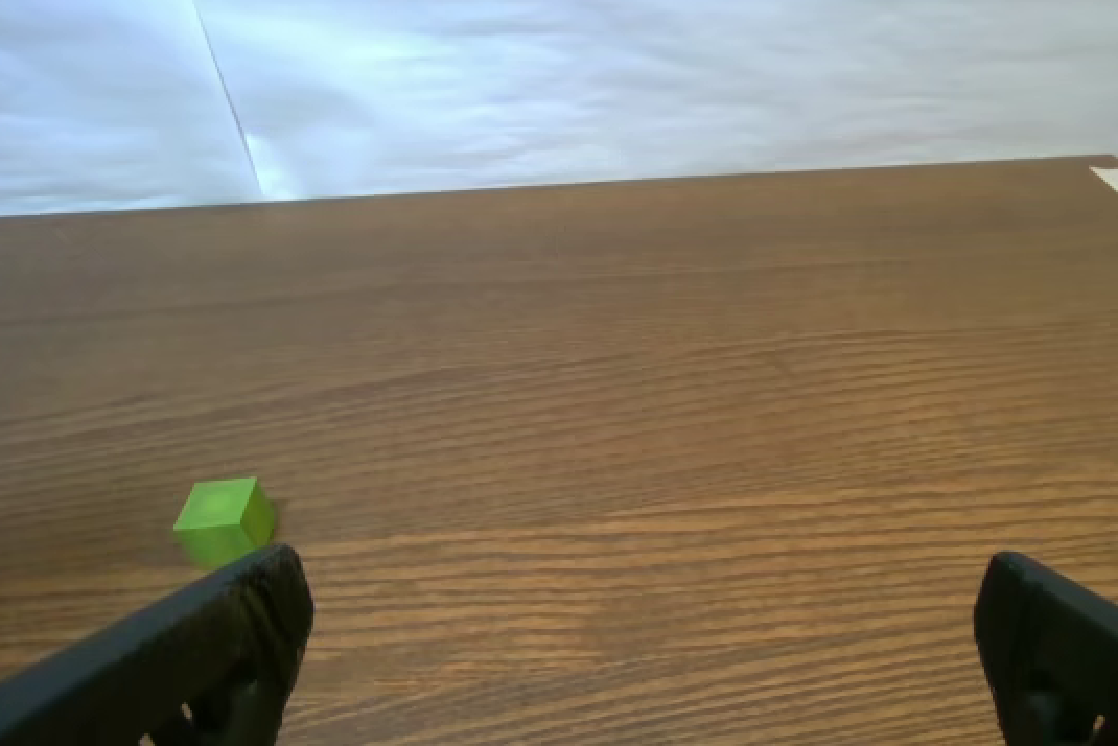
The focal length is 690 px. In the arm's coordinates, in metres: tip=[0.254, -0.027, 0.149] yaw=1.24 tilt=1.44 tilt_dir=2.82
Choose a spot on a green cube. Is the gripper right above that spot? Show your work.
Green cube: pixel (222, 523)
Where the gripper would land: below the image
Offset right in the image ≈ -0.178 m
Offset up in the image ≈ 0.128 m
Image right, in the arm's axes = (cos(yaw), sin(yaw)) = (cos(1.24), sin(1.24)) = (0.325, 0.946)
Image up, in the arm's axes = (-sin(yaw), cos(yaw)) = (-0.946, 0.325)
Move = offset right × image right + offset up × image up = -0.178 × (0.325, 0.946) + 0.128 × (-0.946, 0.325) = (-0.179, -0.127) m
Target = tip + move = (0.254, -0.027) + (-0.179, -0.127) = (0.075, -0.154) m
Distance to move = √((-0.179)² + (-0.127)²) = 0.219 m
Lined up (within 0.02 m)? 0.219 ≥ 0.02, so no
